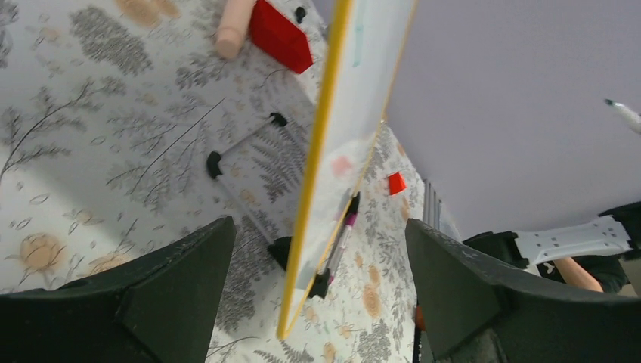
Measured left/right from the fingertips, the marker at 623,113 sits 24.3 cm to the right.
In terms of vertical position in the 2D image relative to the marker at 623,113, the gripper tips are further down.
